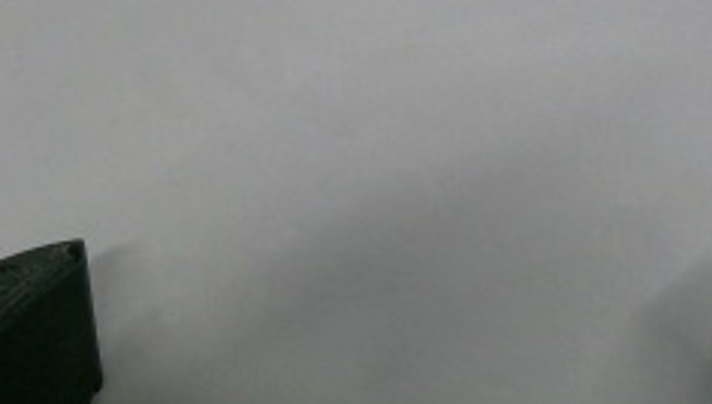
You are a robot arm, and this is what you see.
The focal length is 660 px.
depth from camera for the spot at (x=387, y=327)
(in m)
around 0.102 meters
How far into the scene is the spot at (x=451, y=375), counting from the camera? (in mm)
around 98 millimeters
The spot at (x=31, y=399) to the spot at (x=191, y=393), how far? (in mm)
around 32 millimeters
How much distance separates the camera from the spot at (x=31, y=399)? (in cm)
around 6.8 centimeters
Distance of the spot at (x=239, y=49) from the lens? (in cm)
around 12.7 centimeters
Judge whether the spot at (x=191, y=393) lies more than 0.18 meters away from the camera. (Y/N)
N
